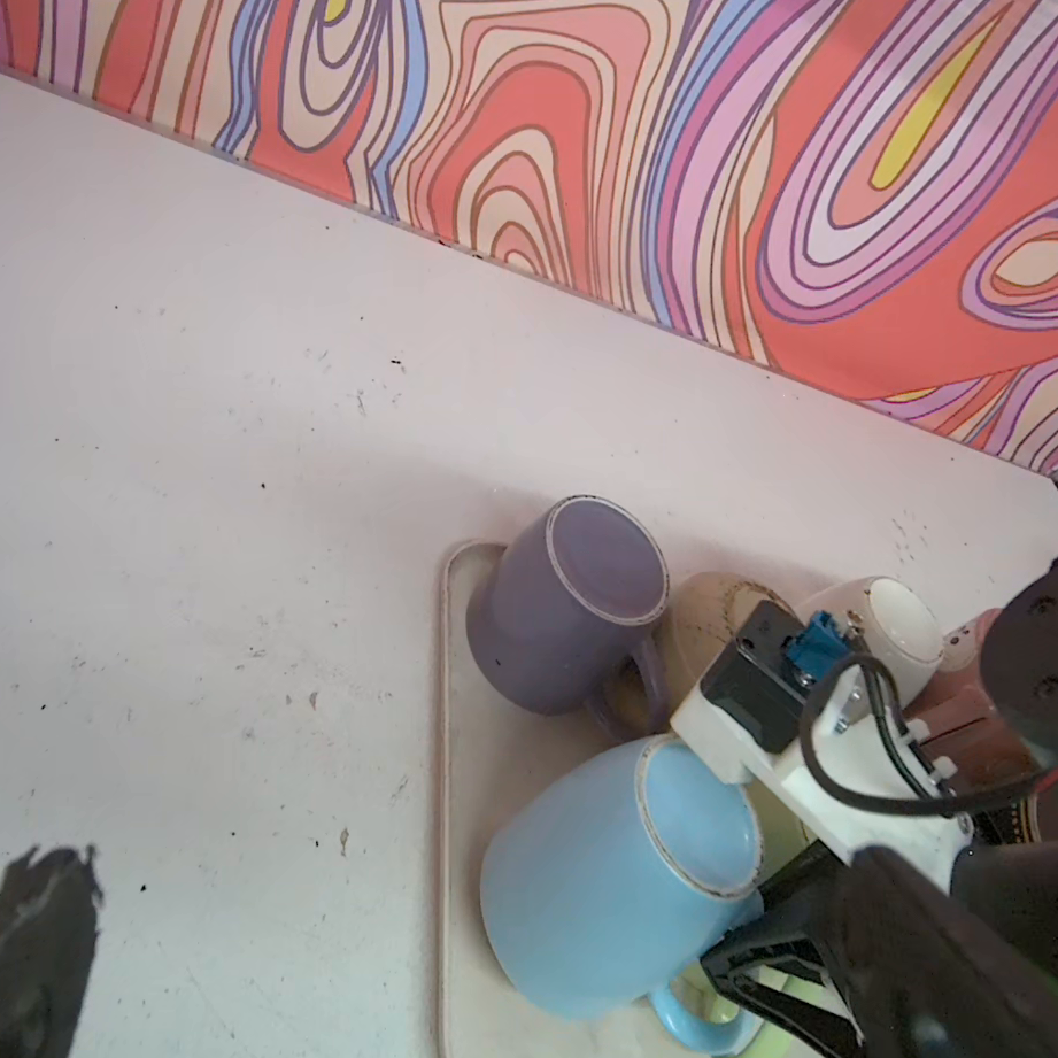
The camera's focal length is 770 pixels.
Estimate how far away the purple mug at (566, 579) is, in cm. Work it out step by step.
Real size: about 10.9 cm
Opposite edges: (564, 499), (570, 711)
Size in the image = sqrt((570 - 564)^2 + (711 - 499)^2) = 212 px
Depth = focal length * real size / size in the image = 770 * 10.9 / 212 = 39.6 cm
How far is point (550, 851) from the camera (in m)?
0.311
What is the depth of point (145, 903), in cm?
30.7
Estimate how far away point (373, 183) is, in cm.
67.8
